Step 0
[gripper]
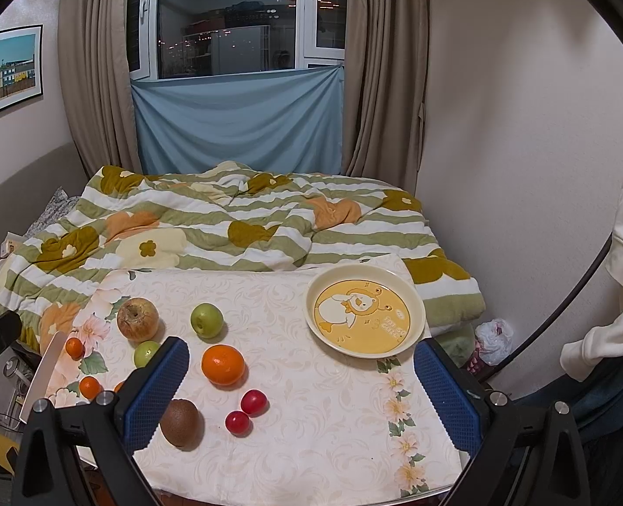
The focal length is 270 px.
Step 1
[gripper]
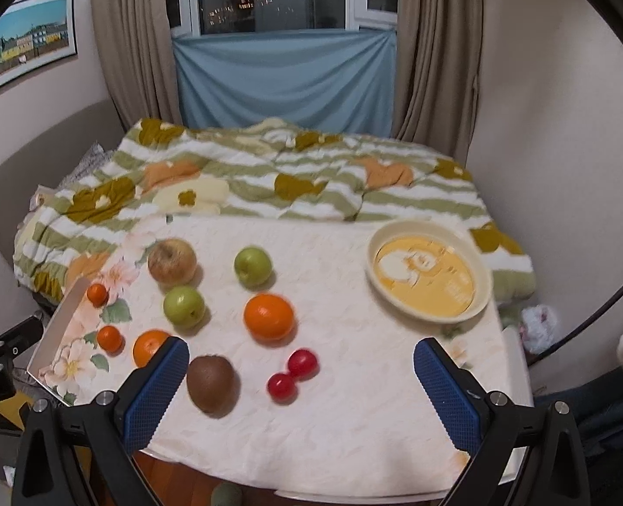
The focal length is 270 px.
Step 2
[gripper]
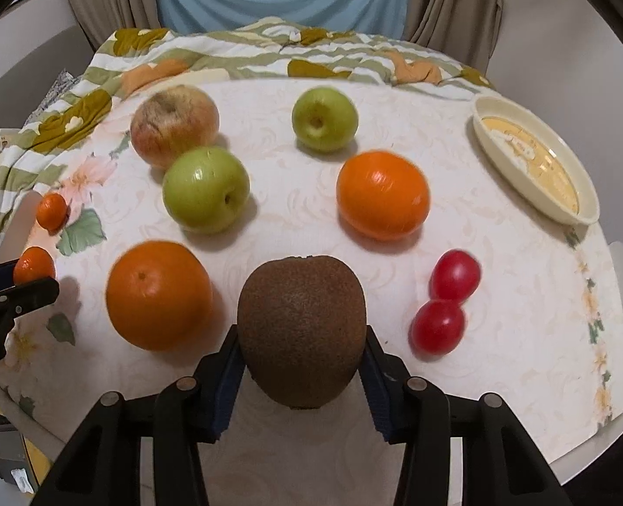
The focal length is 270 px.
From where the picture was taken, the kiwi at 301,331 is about 84 mm away.
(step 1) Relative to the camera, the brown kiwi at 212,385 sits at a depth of 225 mm.
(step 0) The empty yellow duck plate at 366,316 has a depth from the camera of 428 mm.
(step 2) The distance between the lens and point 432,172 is 204 mm.
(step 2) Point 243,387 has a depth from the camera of 124 mm.
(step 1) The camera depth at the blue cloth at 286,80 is 1326 mm.
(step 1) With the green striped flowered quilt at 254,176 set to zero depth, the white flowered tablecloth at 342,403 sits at -651 mm.
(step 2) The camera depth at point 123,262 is 107 mm.
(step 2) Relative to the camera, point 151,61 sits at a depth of 591 mm.
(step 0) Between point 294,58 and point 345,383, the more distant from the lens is point 294,58.
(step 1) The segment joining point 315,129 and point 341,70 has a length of 420 mm.
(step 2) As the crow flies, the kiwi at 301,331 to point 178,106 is 178 mm.
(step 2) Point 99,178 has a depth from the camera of 198 mm.
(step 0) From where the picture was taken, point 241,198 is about 1204 mm away.
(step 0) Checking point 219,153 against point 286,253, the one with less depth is point 286,253.
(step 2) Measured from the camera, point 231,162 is 144 mm away.
